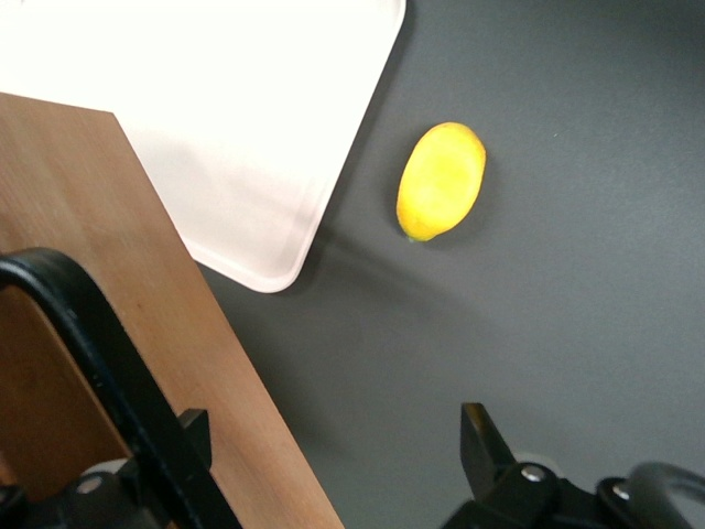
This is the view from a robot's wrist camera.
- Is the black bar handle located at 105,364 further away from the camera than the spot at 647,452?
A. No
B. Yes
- A
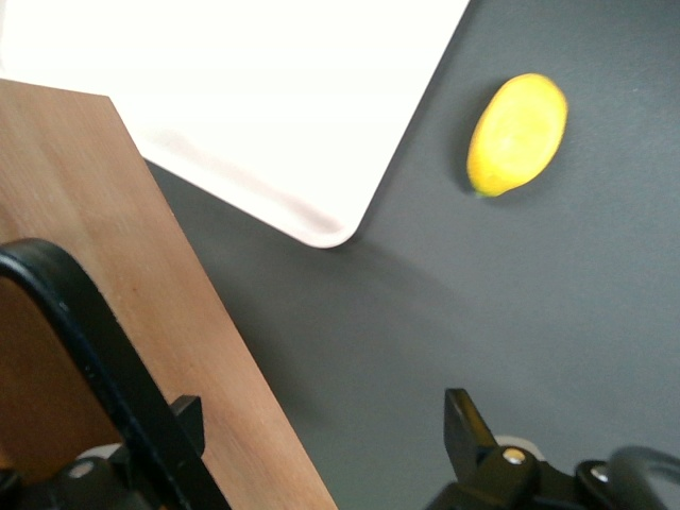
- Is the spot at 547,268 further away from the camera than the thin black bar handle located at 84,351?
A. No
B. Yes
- B
